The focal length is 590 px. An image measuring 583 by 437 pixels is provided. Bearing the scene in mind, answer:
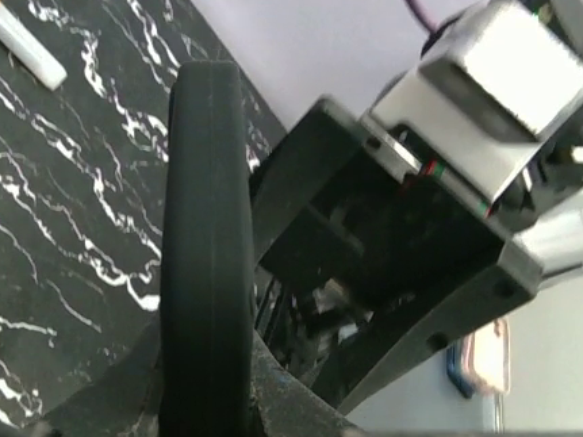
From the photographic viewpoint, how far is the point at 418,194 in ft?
0.756

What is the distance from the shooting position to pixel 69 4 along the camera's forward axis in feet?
1.686

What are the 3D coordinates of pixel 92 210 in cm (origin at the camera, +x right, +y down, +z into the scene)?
(-15.7, -0.6, 44.5)

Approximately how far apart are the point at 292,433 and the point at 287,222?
0.160 meters

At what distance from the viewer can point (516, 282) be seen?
0.736 feet

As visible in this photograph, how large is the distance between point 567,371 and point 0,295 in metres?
2.569

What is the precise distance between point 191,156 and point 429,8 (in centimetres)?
67.0

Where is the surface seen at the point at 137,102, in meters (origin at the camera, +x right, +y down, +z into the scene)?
(-0.146, -0.109, 0.543)

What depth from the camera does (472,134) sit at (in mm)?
226

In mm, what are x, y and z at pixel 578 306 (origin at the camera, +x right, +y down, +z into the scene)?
(1223, 385, 2678)

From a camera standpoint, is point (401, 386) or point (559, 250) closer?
point (559, 250)

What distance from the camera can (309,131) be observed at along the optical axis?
0.215m

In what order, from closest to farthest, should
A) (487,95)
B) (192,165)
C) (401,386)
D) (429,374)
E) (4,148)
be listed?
1. (192,165)
2. (487,95)
3. (4,148)
4. (401,386)
5. (429,374)

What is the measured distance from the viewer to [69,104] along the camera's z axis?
46.8 centimetres

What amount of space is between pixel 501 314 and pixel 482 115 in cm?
7.7

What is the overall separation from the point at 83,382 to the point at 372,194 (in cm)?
25.1

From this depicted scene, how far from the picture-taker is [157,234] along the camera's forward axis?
49.7cm

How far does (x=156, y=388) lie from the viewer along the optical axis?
3.46 inches

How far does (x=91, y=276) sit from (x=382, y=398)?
1.405 ft

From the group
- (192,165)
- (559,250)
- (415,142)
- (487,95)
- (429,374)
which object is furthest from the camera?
(429,374)

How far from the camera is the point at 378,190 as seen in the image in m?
0.238

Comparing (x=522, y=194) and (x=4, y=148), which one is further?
(x=4, y=148)

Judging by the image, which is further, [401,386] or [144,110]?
[401,386]
